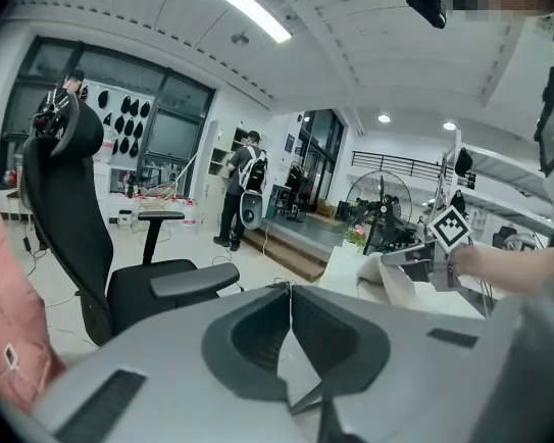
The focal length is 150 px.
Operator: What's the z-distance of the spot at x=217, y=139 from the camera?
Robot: Close to 6.9ft.
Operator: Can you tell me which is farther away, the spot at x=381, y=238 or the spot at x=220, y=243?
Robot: It's the spot at x=220, y=243.
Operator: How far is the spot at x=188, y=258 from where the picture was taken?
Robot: Close to 5.4ft.
